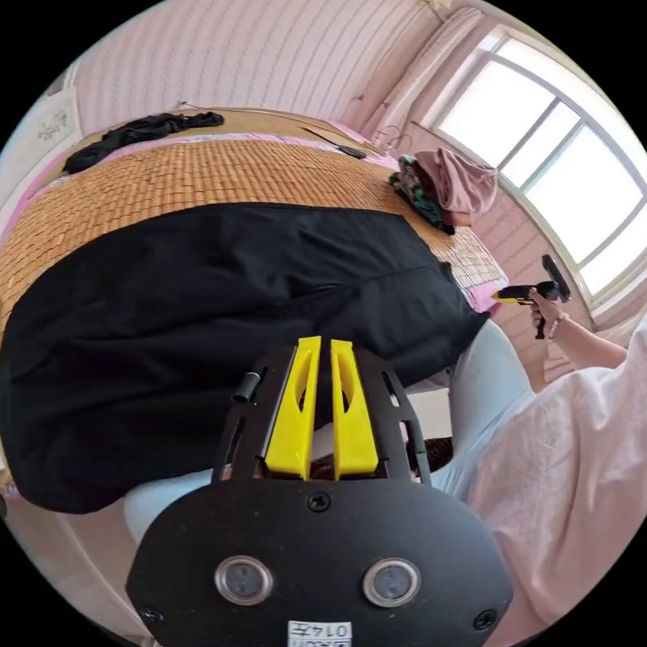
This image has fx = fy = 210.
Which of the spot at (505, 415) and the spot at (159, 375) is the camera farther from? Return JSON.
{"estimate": "spot at (505, 415)"}
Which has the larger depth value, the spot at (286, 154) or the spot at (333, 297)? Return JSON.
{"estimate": "spot at (286, 154)"}
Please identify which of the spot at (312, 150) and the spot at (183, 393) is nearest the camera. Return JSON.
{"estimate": "spot at (183, 393)"}
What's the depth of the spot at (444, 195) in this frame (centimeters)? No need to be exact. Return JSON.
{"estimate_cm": 60}
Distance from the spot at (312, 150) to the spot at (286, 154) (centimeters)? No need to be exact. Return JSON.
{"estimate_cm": 21}
